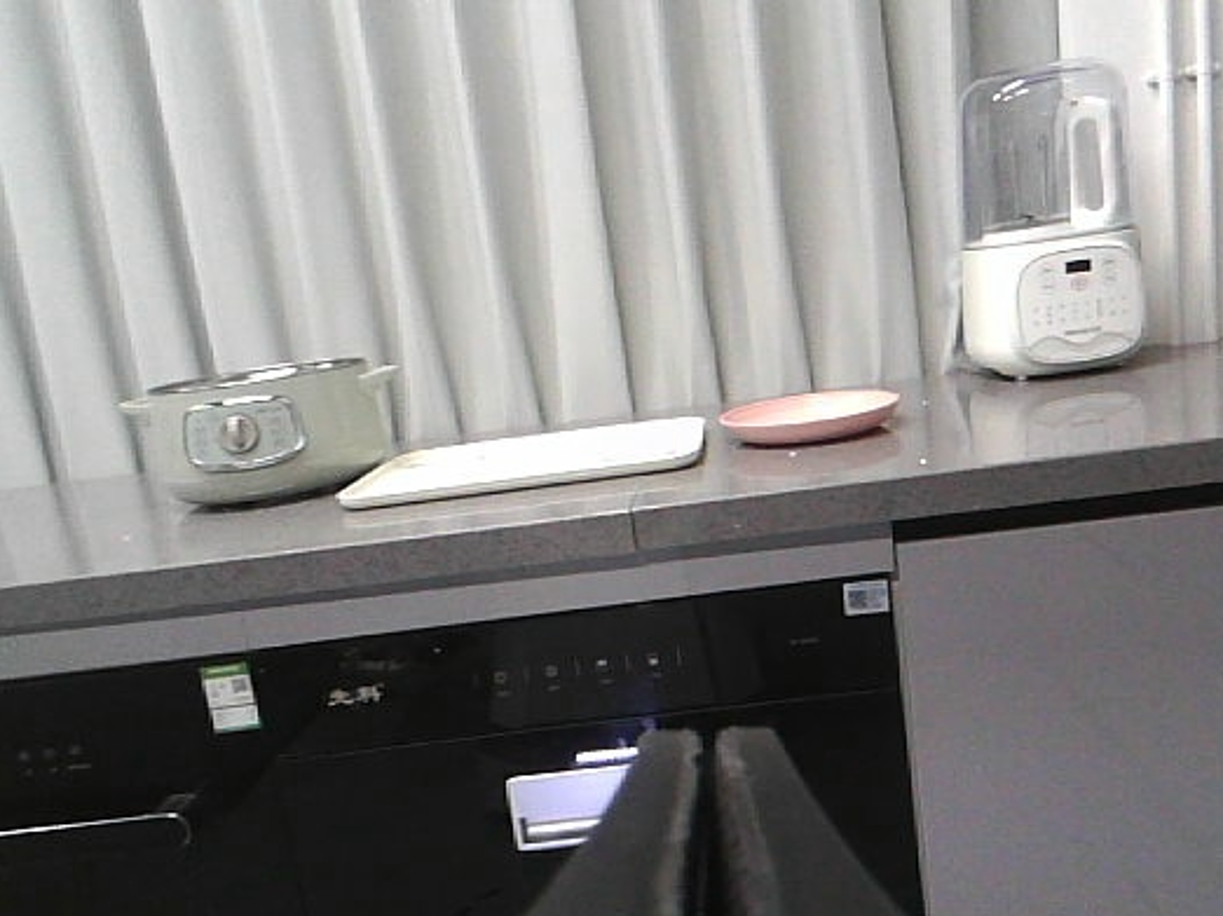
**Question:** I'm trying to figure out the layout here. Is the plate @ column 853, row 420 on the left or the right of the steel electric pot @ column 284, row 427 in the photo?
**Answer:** Right.

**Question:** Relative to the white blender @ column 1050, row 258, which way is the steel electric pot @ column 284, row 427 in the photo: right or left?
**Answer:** Left.

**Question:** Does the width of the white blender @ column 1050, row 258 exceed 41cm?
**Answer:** No.

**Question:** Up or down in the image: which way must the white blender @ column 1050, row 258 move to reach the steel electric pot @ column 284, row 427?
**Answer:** Down.

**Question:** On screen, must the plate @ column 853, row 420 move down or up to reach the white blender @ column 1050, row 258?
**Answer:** Up.

